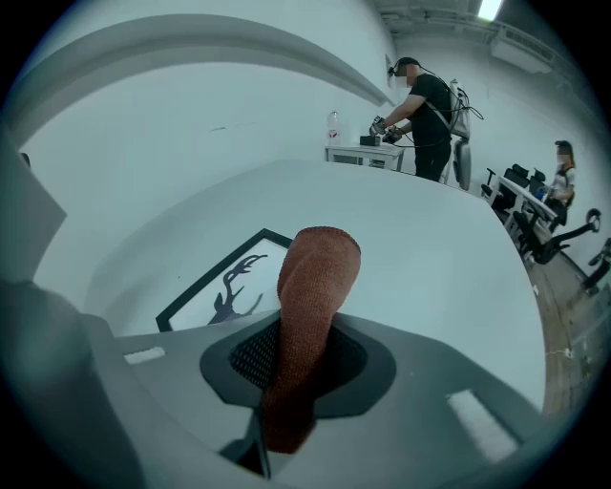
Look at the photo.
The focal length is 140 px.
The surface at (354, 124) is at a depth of 125.5 centimetres.
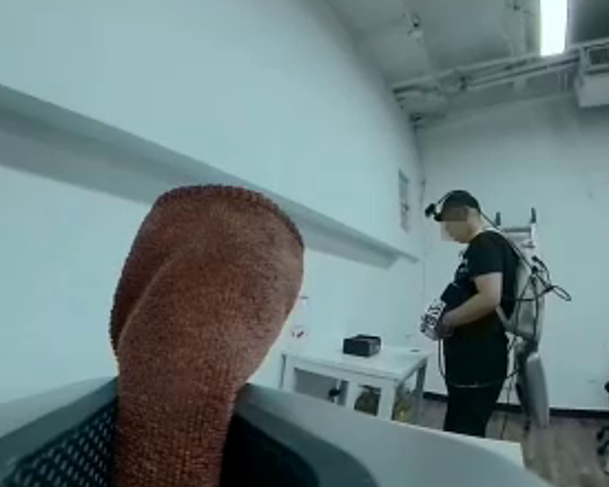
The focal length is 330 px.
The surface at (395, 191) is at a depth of 295.4 centimetres.
